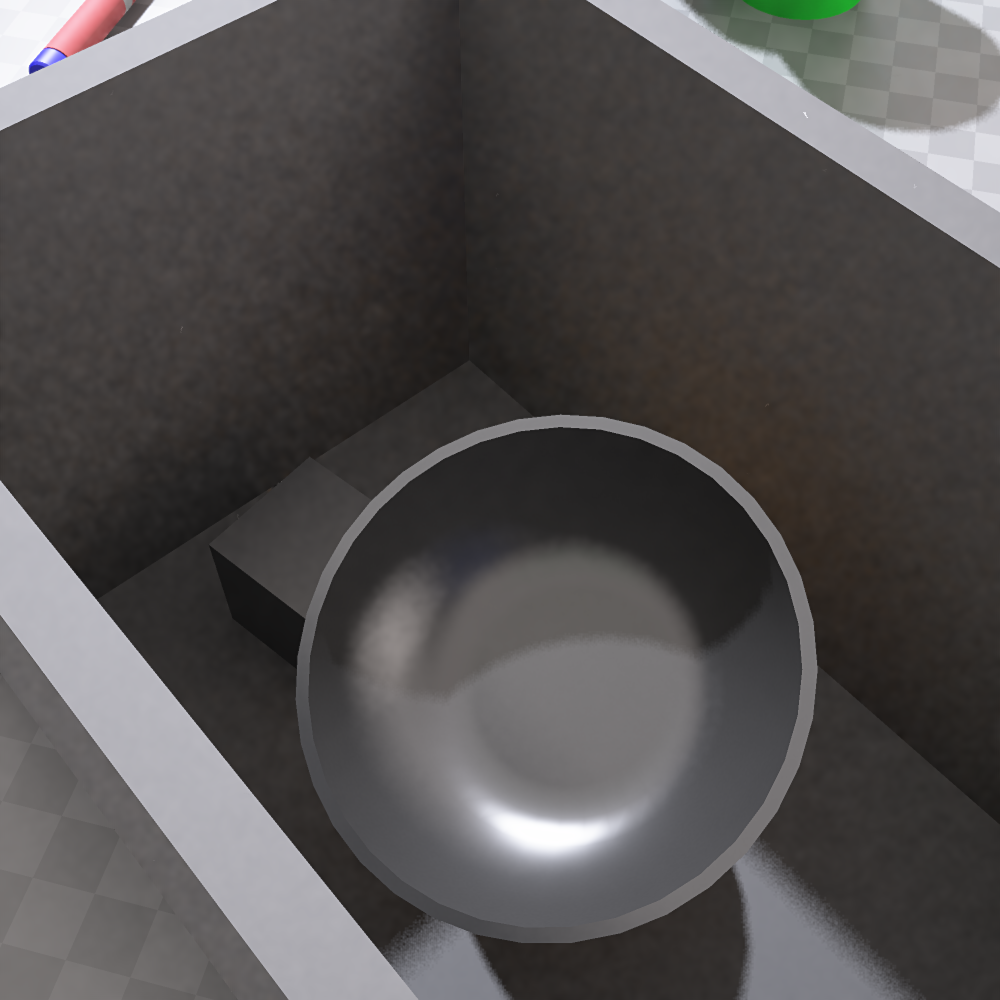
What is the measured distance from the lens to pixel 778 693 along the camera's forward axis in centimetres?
27.5

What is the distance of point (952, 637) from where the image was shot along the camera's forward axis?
336 millimetres

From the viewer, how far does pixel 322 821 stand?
0.367 metres

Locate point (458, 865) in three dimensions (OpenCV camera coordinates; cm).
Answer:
(-0.9, 7.9, 28.4)

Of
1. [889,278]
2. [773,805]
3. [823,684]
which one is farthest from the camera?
[823,684]

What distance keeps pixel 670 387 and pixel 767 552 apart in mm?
107

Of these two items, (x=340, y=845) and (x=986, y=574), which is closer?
(x=986, y=574)

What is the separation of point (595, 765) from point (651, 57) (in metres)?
0.163

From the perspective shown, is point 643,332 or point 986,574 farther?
point 643,332

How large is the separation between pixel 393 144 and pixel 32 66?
0.847 feet

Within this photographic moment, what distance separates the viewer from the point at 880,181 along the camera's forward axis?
10.76 inches

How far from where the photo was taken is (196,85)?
31.1 cm

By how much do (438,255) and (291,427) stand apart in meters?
0.072

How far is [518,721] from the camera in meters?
0.305

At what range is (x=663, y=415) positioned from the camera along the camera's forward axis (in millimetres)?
386

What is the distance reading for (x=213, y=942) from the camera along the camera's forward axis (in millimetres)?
265

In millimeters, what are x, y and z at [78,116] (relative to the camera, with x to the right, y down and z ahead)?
(-94, -86, 294)
